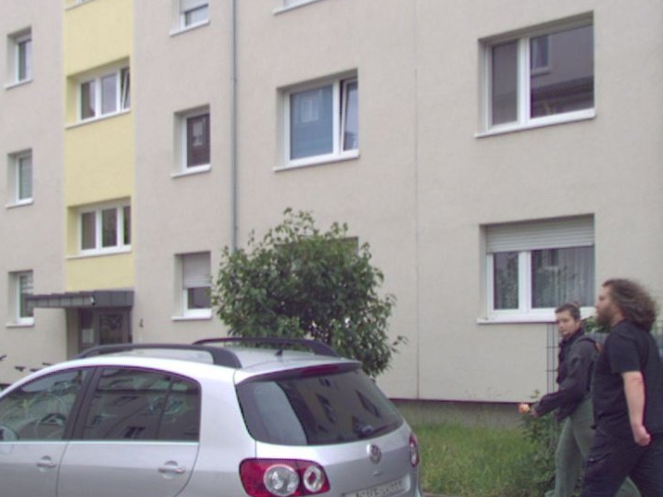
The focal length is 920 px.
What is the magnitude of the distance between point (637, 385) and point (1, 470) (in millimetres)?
3947

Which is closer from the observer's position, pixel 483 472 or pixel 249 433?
pixel 249 433

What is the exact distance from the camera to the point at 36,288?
20441mm

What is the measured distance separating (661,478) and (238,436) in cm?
271

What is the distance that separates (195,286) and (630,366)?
12.8 m

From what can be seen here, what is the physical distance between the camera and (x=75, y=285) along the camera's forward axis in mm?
19649

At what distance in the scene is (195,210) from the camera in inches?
691

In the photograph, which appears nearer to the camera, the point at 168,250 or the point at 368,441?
the point at 368,441

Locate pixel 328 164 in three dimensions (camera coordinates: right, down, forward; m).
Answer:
(-0.08, -1.35, 15.72)

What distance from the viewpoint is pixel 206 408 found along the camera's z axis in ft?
15.8

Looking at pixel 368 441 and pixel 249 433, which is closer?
pixel 249 433

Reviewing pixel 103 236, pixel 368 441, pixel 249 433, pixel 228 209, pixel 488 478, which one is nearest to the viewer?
pixel 249 433

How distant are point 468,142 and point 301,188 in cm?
320

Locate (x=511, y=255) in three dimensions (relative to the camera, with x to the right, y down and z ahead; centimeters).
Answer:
(268, 13, 1418)

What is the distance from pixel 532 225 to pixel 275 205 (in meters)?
4.75

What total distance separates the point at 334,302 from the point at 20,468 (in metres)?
6.84

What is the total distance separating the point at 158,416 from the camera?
486cm

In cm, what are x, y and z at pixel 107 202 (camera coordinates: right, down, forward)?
(-469, -94, 1916)

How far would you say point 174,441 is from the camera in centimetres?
484

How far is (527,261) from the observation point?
45.1 ft

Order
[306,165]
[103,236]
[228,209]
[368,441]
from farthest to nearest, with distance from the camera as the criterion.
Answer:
[103,236], [228,209], [306,165], [368,441]

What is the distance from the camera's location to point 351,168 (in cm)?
1544

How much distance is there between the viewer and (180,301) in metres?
17.9
